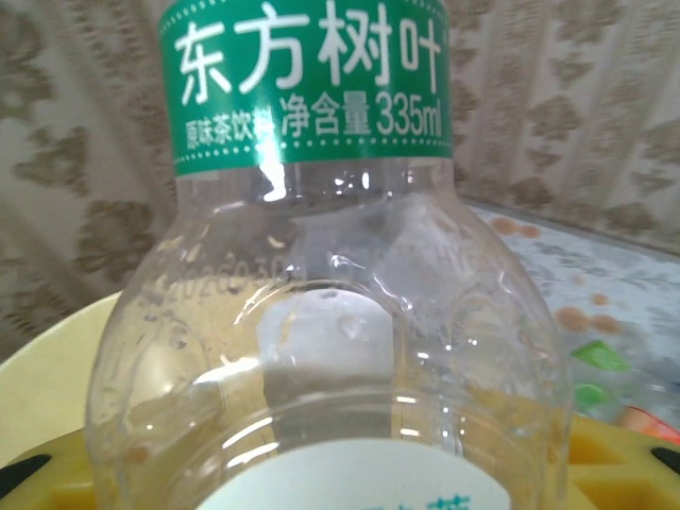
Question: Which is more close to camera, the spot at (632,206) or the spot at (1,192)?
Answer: spot at (1,192)

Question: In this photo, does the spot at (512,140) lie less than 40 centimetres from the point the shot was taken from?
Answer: No

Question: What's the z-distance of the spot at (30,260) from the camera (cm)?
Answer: 26

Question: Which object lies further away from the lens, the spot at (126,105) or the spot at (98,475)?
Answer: spot at (126,105)

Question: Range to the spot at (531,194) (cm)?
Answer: 67

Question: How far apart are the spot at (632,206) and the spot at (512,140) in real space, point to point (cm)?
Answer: 20

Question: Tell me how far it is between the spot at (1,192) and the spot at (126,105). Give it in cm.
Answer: 9

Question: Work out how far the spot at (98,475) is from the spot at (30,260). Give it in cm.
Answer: 26

